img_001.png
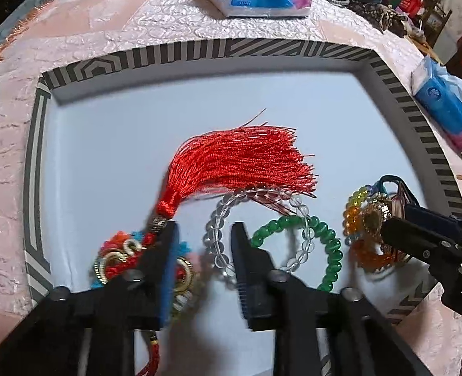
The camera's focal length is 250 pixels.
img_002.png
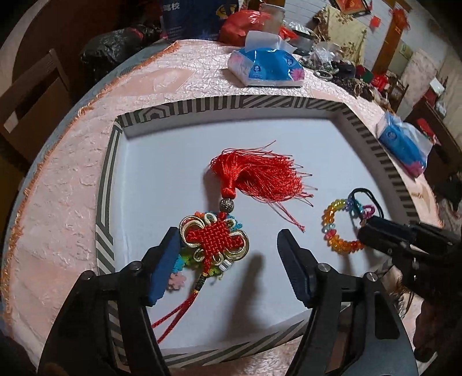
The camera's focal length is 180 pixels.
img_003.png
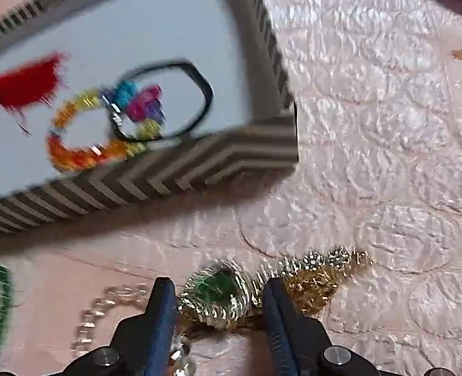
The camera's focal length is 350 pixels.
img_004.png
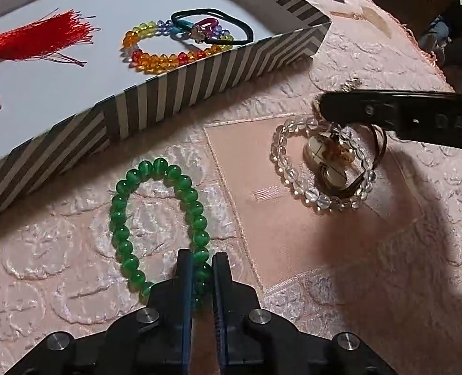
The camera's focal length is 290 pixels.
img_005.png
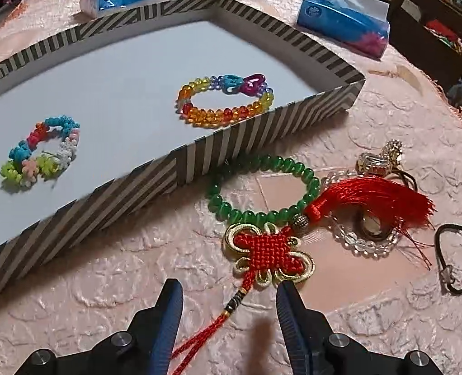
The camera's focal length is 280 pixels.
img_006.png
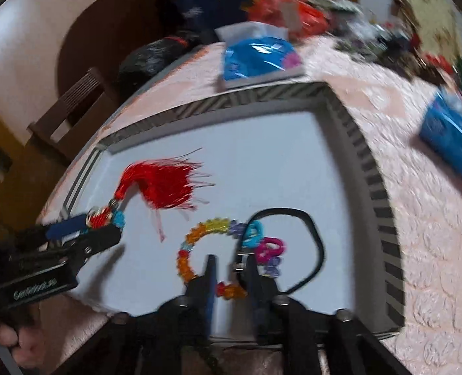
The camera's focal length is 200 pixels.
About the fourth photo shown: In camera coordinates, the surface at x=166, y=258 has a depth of 12.4 centimeters.
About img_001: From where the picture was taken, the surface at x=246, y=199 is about 15.7 centimeters away.
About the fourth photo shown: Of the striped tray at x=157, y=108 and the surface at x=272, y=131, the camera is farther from the surface at x=272, y=131.
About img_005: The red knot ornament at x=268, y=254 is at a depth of 14.6 centimeters.
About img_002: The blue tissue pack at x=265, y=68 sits 26.4 centimeters from the camera.
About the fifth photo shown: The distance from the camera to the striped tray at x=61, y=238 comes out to 12.2 centimeters.
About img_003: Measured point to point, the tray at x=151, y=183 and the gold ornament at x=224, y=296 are 5.6 centimeters apart.
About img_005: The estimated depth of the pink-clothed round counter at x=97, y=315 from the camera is 11.9 centimeters.
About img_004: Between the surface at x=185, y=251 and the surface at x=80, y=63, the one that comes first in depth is the surface at x=185, y=251.
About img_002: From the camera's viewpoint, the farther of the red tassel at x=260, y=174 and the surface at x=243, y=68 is the surface at x=243, y=68.
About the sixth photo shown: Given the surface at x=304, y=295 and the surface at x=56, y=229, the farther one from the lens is the surface at x=56, y=229.
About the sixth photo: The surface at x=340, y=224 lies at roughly 12.8 centimeters from the camera.
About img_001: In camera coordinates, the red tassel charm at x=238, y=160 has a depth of 16.2 centimeters.
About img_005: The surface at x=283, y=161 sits 18.8 centimeters from the camera.
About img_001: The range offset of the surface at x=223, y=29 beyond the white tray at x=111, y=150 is 8.0 centimeters.
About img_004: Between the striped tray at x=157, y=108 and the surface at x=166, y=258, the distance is 7.5 centimeters.
